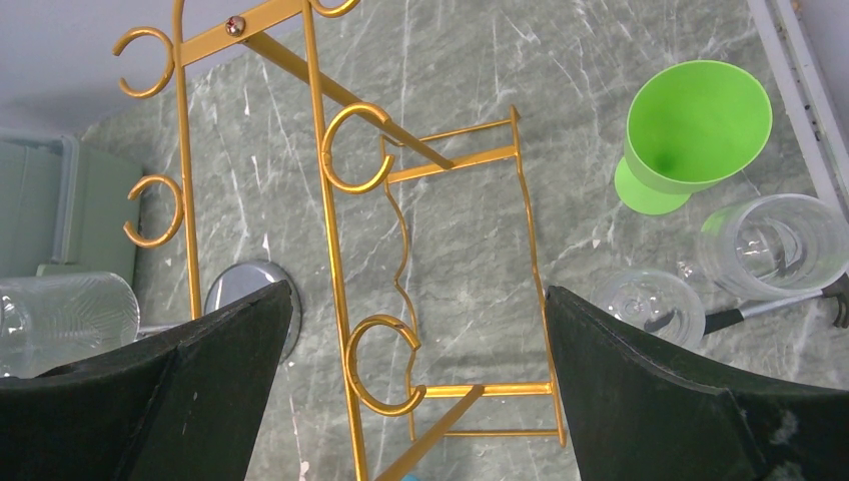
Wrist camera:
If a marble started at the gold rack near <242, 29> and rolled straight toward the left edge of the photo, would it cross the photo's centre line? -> No.
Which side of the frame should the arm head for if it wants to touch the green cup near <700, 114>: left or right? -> Right.
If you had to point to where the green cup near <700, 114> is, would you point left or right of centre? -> Right.
